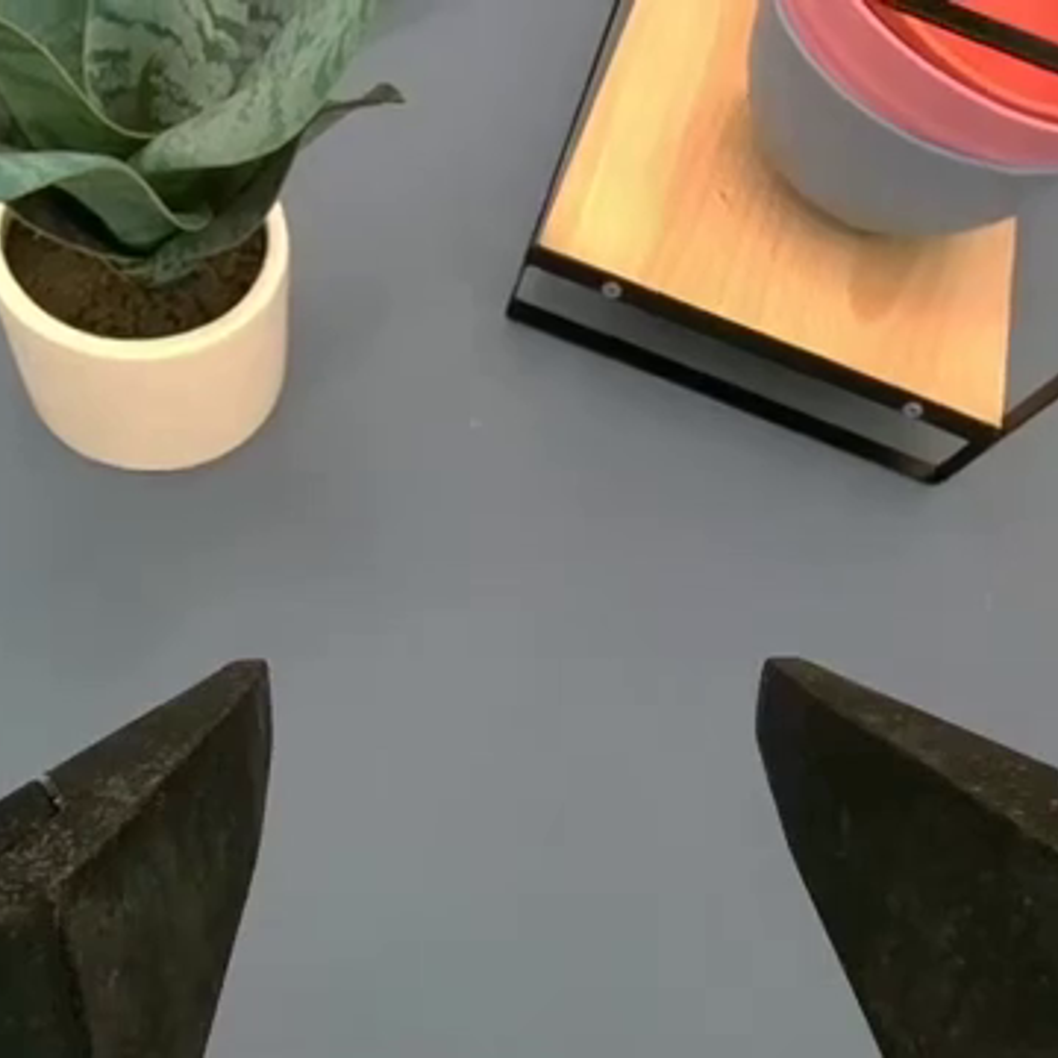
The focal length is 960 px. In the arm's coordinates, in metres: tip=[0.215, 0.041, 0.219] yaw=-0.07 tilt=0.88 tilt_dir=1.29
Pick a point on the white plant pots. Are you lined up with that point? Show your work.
White plant pots: pixel (136, 357)
Going straight down, the gripper lands at: (297, 929)
Error right in the image ≈ -0.067 m
Error up in the image ≈ 0.148 m
Image right, in the arm's axes = (cos(yaw), sin(yaw)) = (cos(-0.07), sin(-0.07)) = (0.998, -0.070)
Image up, in the arm's axes = (-sin(yaw), cos(yaw)) = (0.070, 0.998)
Move = error right × image right + error up × image up = -0.067 × (0.998, -0.070) + 0.148 × (0.070, 0.998) = (-0.057, 0.152) m
Target = tip + move = (0.215, 0.041) + (-0.057, 0.152) = (0.158, 0.193) m
Distance to move = √((-0.057)² + 0.152²) = 0.162 m
Lined up (within 0.02 m)? 0.162 ≥ 0.02, so no
